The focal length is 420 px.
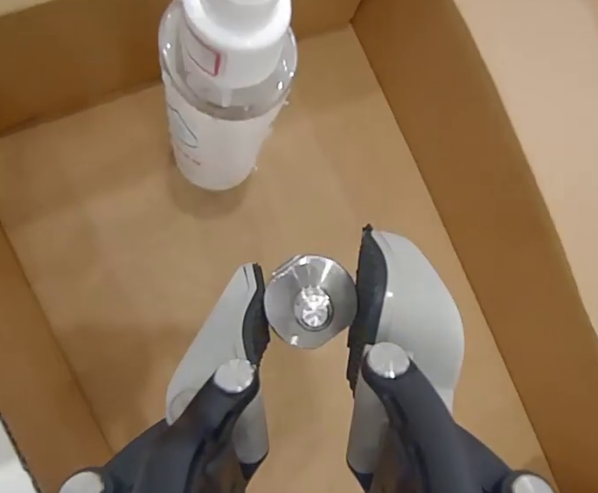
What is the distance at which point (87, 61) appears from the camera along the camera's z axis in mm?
177

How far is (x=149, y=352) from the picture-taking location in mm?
194

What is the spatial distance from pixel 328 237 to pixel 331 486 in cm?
12.6

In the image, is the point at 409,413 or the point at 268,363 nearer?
the point at 409,413

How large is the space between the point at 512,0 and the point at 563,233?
122mm

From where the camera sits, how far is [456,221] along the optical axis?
0.225m

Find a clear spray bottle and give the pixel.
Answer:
(228, 76)

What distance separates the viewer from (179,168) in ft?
0.660

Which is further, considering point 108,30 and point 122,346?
point 122,346

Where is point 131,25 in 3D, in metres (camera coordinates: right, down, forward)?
(-0.066, -0.086, 0.168)

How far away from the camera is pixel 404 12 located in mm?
200

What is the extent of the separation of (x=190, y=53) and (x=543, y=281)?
0.178 metres

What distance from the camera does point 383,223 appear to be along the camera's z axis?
0.745ft

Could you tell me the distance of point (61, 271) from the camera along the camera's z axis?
19.2cm

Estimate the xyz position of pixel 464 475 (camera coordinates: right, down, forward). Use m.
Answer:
(0.027, 0.038, 0.064)

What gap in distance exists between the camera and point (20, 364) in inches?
5.77

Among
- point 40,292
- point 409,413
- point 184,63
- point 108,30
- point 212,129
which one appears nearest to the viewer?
point 409,413

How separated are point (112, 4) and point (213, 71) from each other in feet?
0.244
